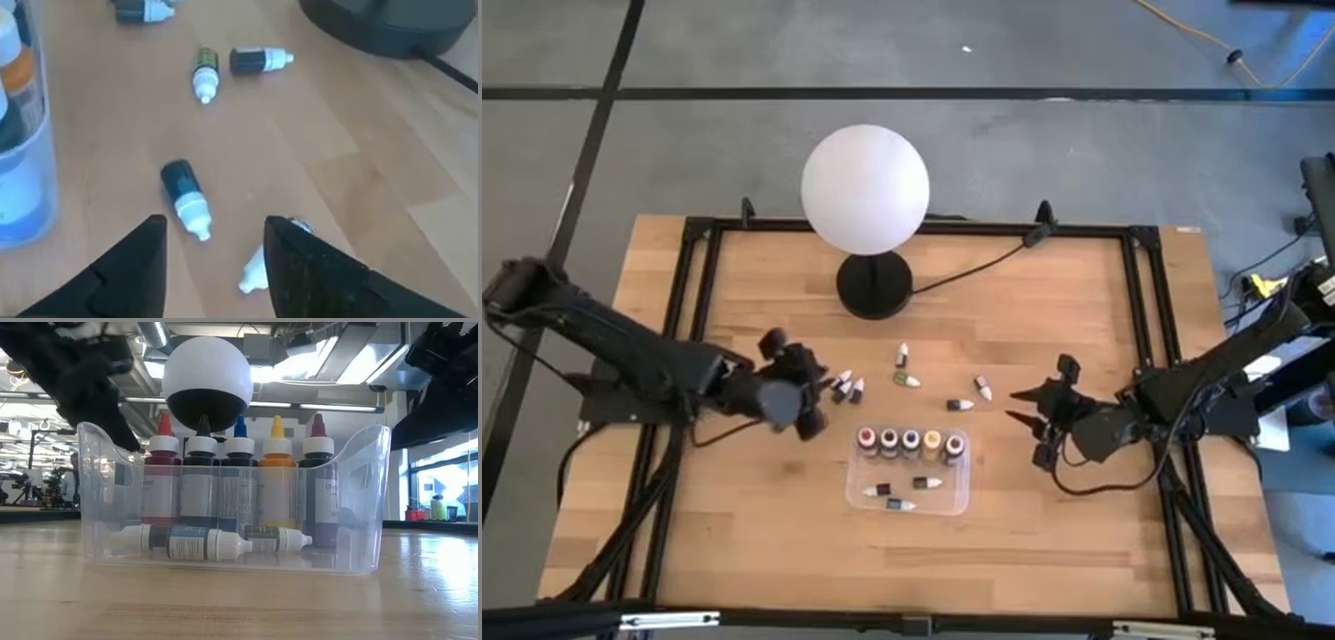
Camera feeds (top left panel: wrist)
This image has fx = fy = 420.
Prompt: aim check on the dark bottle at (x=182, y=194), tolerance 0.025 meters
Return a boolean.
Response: false

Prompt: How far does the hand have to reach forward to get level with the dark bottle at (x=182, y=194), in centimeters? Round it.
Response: 11 centimeters

